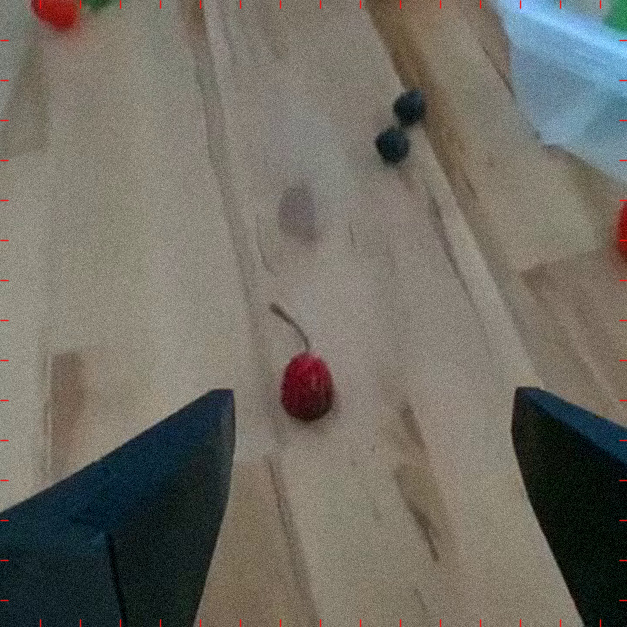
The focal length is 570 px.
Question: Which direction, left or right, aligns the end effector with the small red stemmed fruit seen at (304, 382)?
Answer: left

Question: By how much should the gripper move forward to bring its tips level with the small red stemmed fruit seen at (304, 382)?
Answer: 79 mm

